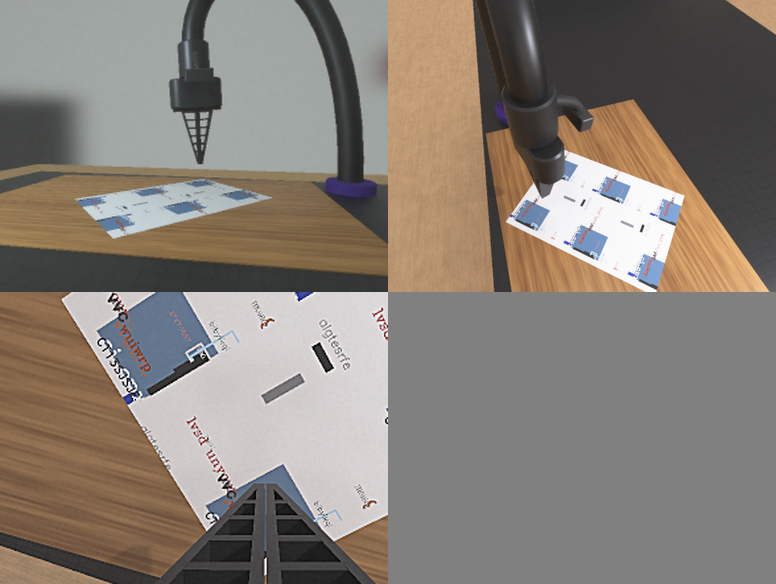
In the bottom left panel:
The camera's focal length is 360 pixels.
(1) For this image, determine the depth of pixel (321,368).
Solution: About 19.5 cm from the camera.
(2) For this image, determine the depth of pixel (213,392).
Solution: About 21.5 cm from the camera.
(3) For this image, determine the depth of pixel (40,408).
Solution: About 24.5 cm from the camera.
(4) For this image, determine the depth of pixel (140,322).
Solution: About 21.7 cm from the camera.
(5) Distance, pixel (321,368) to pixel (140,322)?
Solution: Around 10.9 cm.
